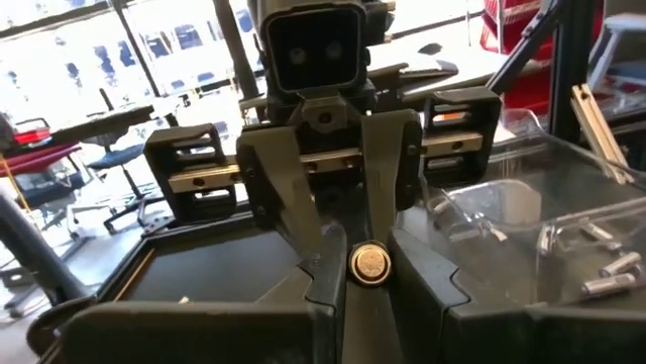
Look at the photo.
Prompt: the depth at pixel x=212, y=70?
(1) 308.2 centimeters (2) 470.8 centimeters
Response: (1) 308.2 centimeters

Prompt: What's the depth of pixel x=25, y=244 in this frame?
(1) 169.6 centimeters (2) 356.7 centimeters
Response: (1) 169.6 centimeters

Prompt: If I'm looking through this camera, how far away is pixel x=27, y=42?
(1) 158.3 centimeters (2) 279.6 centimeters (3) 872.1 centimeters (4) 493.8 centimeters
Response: (2) 279.6 centimeters

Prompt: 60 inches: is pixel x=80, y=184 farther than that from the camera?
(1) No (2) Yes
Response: (2) Yes

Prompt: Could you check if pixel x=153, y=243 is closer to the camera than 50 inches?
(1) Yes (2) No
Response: (1) Yes

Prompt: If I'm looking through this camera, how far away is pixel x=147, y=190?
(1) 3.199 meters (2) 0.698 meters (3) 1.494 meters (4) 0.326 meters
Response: (1) 3.199 meters

